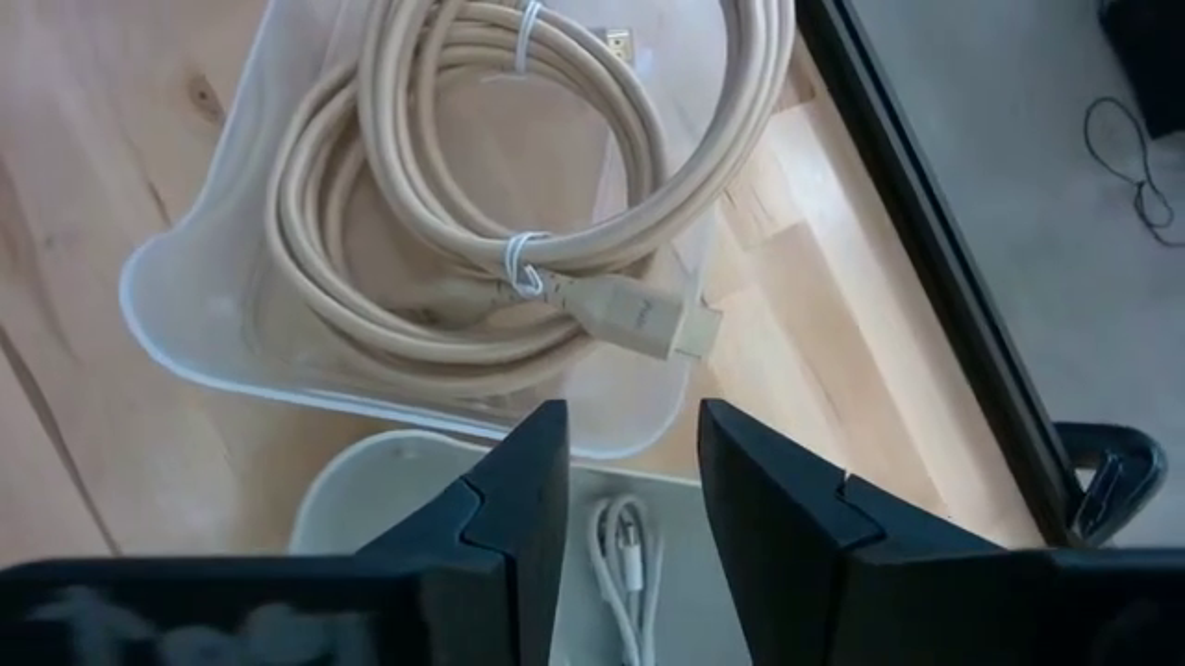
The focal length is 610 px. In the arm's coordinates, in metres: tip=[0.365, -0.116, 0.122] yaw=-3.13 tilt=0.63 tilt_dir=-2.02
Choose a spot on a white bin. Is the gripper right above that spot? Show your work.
White bin: pixel (224, 324)
Spot straight below the gripper: (511, 439)
Gap right in the image: about -0.102 m
Gap up in the image: about 0.038 m
Image right, in the arm's axes = (cos(yaw), sin(yaw)) = (cos(-3.13), sin(-3.13)) = (-1.000, -0.012)
Image up, in the arm's axes = (-sin(yaw), cos(yaw)) = (0.012, -1.000)
Move = gap right * image right + gap up * image up = -0.102 * (-1.000, -0.012) + 0.038 * (0.012, -1.000) = (0.102, -0.037) m
Goal = tip + move = (0.365, -0.116) + (0.102, -0.037) = (0.467, -0.153) m
Distance to move = sqrt(0.102^2 + (-0.037)^2) = 0.109 m
Lined up (within 0.02 m)? 0.109 >= 0.02, so no
